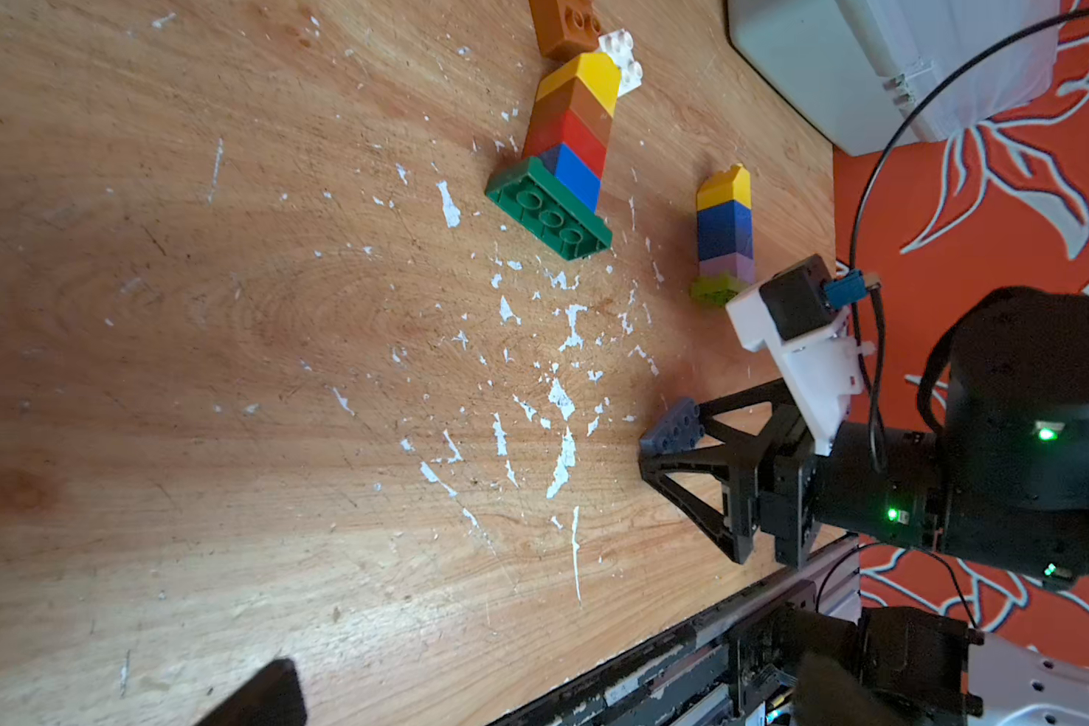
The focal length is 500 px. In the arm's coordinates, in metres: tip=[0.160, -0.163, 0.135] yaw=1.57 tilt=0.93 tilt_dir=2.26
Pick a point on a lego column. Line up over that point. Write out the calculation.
Lego column: pixel (725, 195)
Spot straight below the gripper: (303, 566)
Error right in the image ~ 0.297 m
Error up in the image ~ 0.218 m
Image right, in the arm's axes = (cos(yaw), sin(yaw)) = (cos(1.57), sin(1.57)) = (0.001, 1.000)
Image up, in the arm's axes = (-sin(yaw), cos(yaw)) = (-1.000, 0.001)
Move = error right * image right + error up * image up = 0.297 * (0.001, 1.000) + 0.218 * (-1.000, 0.001) = (-0.218, 0.297) m
New position = tip + move = (0.160, -0.163) + (-0.218, 0.297) = (-0.058, 0.134) m
Distance to move = sqrt((-0.218)**2 + 0.297**2) = 0.368 m
Lined up before moving (within 0.02 m)? 0.368 >= 0.02, so no
